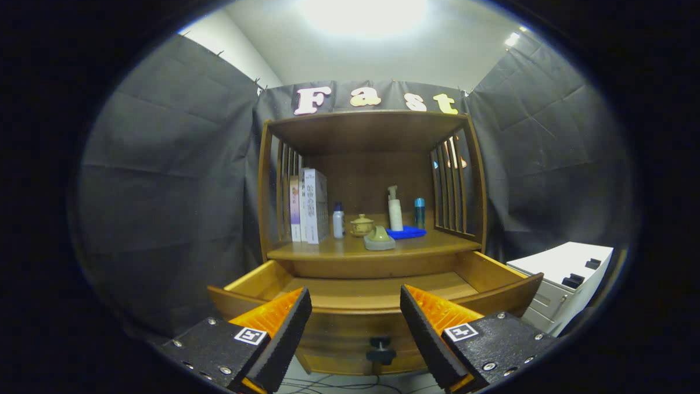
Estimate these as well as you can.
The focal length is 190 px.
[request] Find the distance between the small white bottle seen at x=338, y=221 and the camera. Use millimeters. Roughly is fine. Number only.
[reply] 613
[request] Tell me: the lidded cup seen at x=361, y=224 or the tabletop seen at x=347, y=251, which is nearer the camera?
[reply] tabletop
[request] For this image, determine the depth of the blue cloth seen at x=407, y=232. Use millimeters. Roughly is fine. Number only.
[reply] 562
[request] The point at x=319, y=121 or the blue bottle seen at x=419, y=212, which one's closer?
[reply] point at x=319, y=121
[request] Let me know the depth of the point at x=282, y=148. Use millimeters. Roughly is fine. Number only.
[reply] 537
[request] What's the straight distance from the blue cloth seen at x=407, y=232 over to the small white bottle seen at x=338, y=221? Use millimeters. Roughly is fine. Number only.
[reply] 225
